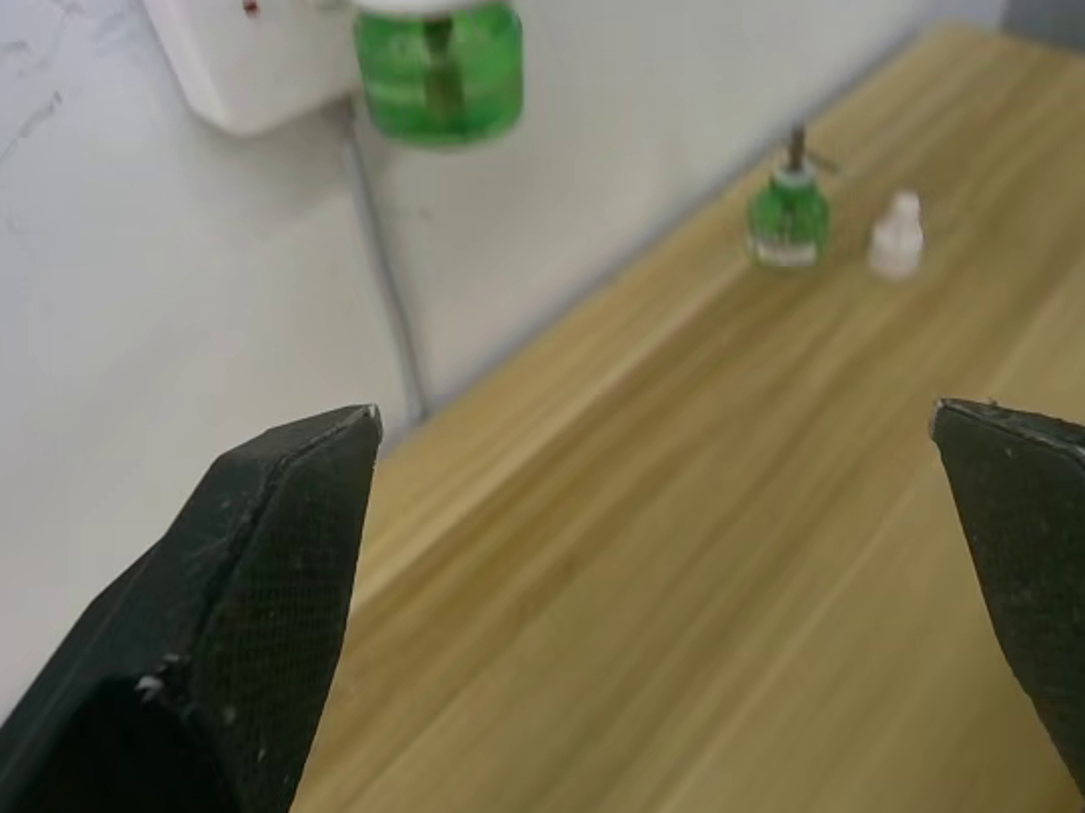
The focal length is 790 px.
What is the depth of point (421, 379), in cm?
36.5
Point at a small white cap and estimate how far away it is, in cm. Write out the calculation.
Position in the image: (895, 237)
Edges: (871, 235), (923, 235)
Apparent size = 923 - 871 = 52 px
Real size ~ 2.7 cm
Depth = focal length * real size / apparent size = 790 * 2.7 / 52 = 41.0 cm
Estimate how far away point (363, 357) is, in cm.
32.8
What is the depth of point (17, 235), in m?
0.211
